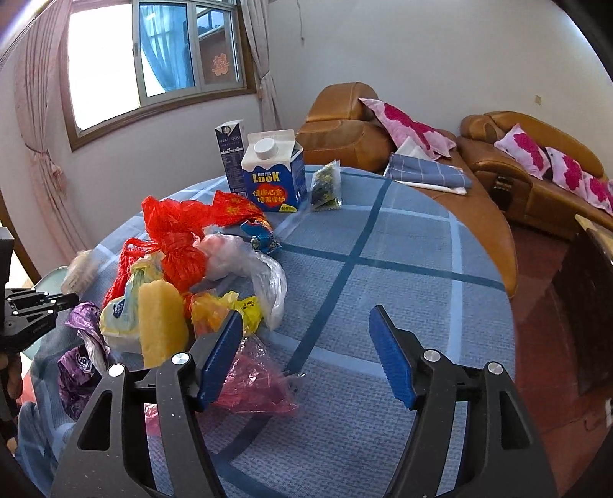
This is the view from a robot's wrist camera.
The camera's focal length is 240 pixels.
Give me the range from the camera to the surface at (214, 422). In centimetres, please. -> 12cm
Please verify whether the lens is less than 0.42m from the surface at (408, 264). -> yes
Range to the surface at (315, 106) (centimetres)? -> 121cm
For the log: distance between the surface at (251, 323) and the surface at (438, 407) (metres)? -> 0.14m
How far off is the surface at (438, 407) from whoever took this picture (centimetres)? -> 5cm
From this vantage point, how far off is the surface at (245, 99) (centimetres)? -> 191cm
